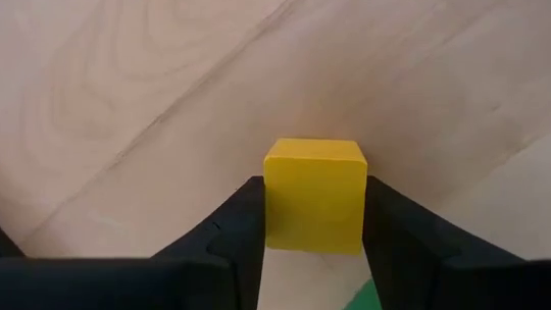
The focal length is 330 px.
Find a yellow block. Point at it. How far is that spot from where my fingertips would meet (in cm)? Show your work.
Where the fingertips would meet: pixel (310, 197), depth ≈ 11.0 cm
Yellow block: pixel (314, 167), depth ≈ 9.2 cm
Ahead = object depth - fingertip depth = 9.2 - 11.0 = -1.8 cm
Right of the fingertips ≈ -0.1 cm
Down from the fingertips ≈ -1.1 cm
Distance = √(ahead² + right² + down²) = √((-1.8)² + (-0.1)² + (-1.1)²) = 2.1 cm
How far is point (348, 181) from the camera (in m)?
0.091
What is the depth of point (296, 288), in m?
0.136
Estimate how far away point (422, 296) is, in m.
0.065
